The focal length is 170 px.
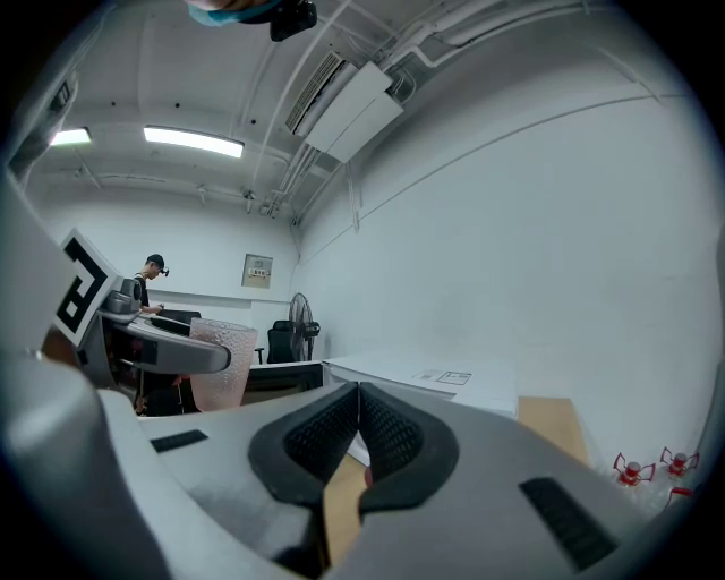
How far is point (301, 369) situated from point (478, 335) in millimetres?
822

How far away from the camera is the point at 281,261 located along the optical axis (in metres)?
2.748

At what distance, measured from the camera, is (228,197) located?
2150 millimetres

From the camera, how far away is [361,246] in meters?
1.559

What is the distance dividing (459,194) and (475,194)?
0.103 m

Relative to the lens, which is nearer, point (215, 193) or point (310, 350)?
point (310, 350)

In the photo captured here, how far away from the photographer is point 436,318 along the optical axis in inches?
37.39

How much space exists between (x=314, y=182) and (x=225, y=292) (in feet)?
7.029

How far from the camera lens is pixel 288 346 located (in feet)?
7.606

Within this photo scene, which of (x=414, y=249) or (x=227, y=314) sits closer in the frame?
(x=414, y=249)

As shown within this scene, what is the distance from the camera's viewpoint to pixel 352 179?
1866mm

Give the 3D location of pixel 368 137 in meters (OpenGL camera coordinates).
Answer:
(0.055, 1.542, -1.337)

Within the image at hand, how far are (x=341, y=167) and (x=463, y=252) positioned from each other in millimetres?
1997

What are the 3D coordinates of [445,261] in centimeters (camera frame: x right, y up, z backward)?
(48.7, 19.6, -94.3)

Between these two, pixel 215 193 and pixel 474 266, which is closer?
pixel 474 266

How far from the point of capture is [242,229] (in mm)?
2393

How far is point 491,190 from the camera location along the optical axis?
0.740 m
